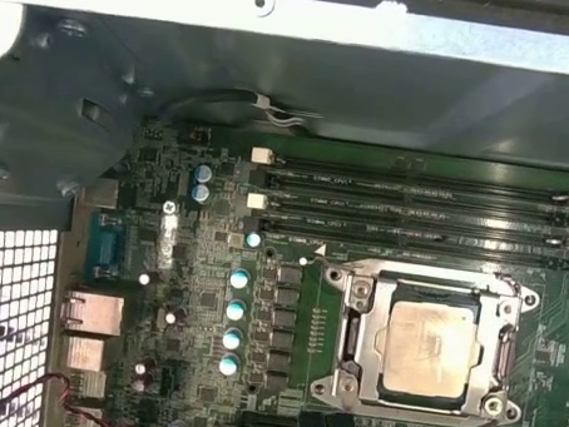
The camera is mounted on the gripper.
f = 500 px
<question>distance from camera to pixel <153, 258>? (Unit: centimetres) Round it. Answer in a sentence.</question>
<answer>From the lens, pixel <153, 258> is about 24 centimetres away.</answer>
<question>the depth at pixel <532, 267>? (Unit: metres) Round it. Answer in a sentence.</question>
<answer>In this image, the depth of pixel <532, 267> is roughly 0.23 metres.</answer>
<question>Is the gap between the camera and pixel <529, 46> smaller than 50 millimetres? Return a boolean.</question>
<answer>False</answer>
